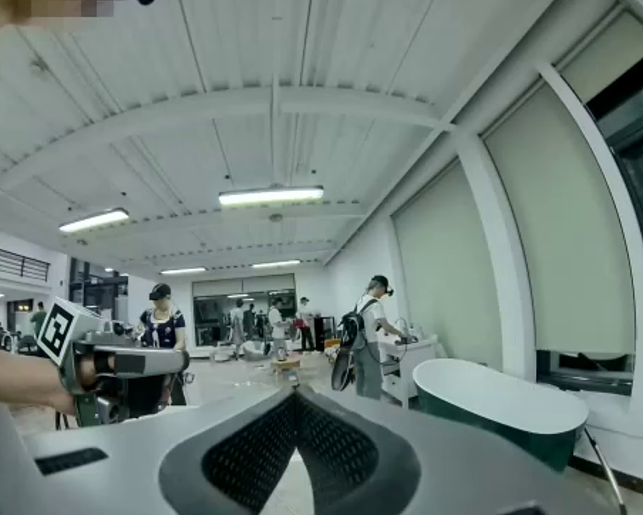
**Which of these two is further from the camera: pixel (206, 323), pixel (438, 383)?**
Pixel (206, 323)

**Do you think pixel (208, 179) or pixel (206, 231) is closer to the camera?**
Pixel (208, 179)

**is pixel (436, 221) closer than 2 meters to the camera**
Nope

